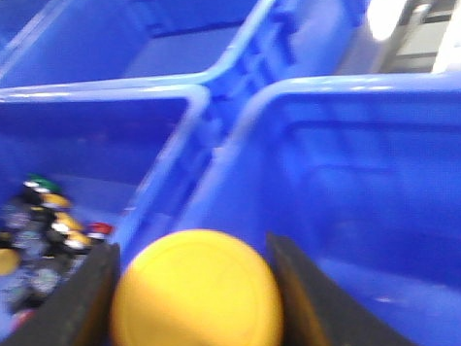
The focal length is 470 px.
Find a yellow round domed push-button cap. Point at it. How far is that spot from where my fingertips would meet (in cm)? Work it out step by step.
Where the fingertips would meet: pixel (192, 275), depth ~ 11.7 cm
Yellow round domed push-button cap: pixel (197, 307), depth ~ 9.2 cm
Forward = object depth - fingertip depth = 9.2 - 11.7 = -2.5 cm
Right of the fingertips ~ 0.1 cm
Down from the fingertips ~ -0.1 cm
Distance = sqrt(forward**2 + right**2 + down**2) = sqrt((-2.5)**2 + 0.1**2 + (-0.1)**2) = 2.5 cm
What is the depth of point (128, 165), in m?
0.53
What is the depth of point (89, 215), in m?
0.58
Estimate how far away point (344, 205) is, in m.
0.39
